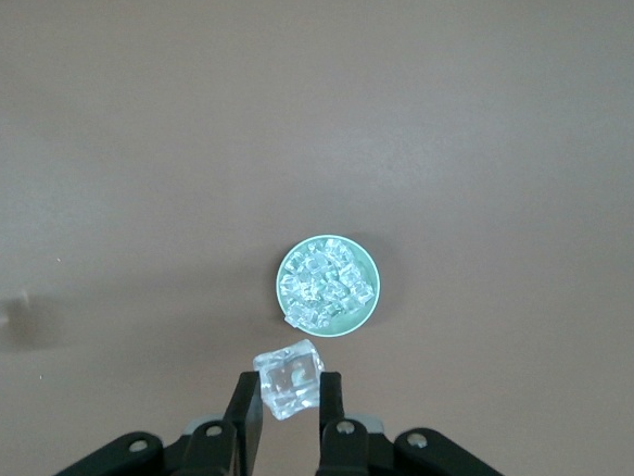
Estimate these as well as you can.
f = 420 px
**Question:** is there a cube here
Yes or no?
**Answer:** yes

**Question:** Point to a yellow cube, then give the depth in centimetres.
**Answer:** can't see any yellow cube

